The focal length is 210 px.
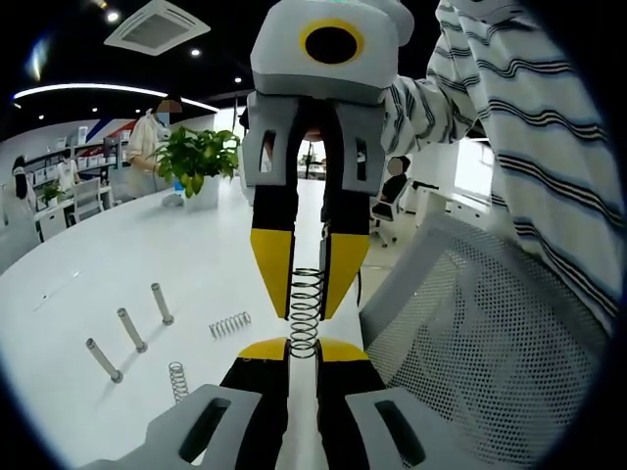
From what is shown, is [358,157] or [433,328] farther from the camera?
[433,328]

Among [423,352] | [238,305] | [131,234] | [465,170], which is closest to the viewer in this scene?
[423,352]

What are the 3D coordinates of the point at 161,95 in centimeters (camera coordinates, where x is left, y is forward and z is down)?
(337.8, 291.3, -342.0)

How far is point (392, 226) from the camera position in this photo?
338.2 cm

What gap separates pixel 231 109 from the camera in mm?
4434

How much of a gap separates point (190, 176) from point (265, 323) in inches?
24.12

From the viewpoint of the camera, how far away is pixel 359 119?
0.340 ft

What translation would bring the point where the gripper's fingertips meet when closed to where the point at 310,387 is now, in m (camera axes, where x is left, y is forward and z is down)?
(0.001, 0.048, 0.078)

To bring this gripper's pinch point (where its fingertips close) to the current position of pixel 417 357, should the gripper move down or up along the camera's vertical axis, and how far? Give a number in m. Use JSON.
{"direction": "down", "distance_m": 0.061}

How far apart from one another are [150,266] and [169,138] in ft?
1.838

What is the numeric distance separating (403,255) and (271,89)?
22.9 centimetres

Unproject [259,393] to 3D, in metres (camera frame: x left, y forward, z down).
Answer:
(0.017, 0.057, 0.052)

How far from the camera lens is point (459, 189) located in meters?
3.267

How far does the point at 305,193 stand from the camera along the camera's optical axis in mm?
1123

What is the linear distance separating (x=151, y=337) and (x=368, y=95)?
0.316 metres

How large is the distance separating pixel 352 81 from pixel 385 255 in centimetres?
250.0

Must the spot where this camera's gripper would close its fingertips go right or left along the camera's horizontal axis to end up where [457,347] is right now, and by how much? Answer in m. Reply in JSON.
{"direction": "right", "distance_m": 0.131}

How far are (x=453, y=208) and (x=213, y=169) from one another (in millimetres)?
2925

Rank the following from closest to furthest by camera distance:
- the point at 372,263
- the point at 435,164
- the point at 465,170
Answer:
the point at 372,263 → the point at 465,170 → the point at 435,164

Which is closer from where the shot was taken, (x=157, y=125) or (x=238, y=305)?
(x=238, y=305)

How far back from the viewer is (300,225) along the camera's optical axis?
1.955ft

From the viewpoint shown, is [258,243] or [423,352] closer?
[258,243]

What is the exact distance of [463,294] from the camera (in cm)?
15.4

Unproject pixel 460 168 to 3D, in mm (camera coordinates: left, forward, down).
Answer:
(-3124, 3177, -1532)

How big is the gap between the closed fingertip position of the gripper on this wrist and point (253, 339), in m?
0.129

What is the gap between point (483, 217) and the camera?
5.494 feet

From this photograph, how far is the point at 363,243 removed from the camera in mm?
102
